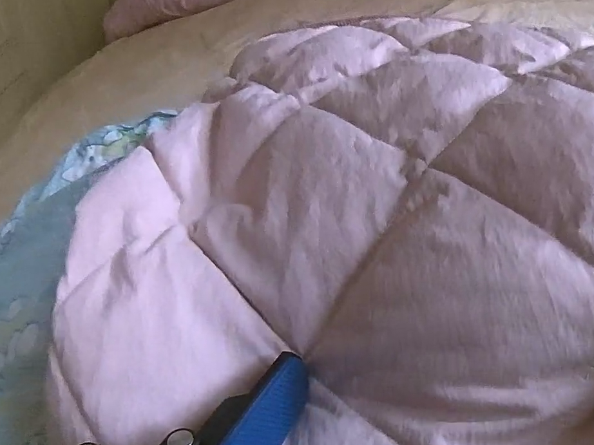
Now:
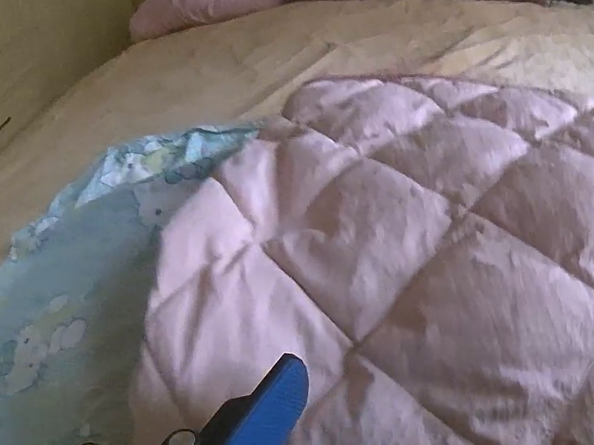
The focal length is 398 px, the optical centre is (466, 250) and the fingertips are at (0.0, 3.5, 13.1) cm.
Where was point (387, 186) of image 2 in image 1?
[325, 141]
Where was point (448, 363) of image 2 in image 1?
[403, 376]
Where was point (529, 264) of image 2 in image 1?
[508, 240]
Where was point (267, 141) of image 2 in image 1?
[207, 103]
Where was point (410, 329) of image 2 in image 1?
[355, 337]
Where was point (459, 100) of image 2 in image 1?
[426, 36]
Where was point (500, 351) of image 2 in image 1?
[470, 364]
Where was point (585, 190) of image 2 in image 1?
[583, 133]
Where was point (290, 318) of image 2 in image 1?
[217, 317]
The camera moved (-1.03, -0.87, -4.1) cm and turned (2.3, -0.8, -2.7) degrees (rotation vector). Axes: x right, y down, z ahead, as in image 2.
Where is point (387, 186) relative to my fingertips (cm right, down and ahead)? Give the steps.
Match in image 1: (325, 141)
Lens distortion: too large to triangulate
Depth ≈ 18.4 cm
Right of the camera = (x − centre x) × depth ÷ focal length = (387 − 466) × 18.4 ÷ 398 = -3.7 cm
Down from the camera = (y − centre y) × depth ÷ focal length = (186 − 250) × 18.4 ÷ 398 = -3.0 cm
Offset = (right, down, depth) − fingertips = (-3.7, -3.0, 18.4) − (0.0, 3.5, 13.1) = (-3.7, -6.5, 5.3) cm
Between the fingers? no
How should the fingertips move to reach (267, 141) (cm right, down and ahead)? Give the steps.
Match in image 1: (207, 103)
Lens distortion: too large to triangulate
Depth ≈ 22.2 cm
Right of the camera ≈ -12.6 cm
Down from the camera ≈ -6.9 cm
Offset = (right, down, depth) − fingertips = (-12.6, -6.9, 22.2) − (0.0, 3.5, 13.1) = (-12.6, -10.4, 9.1) cm
Between the fingers? no
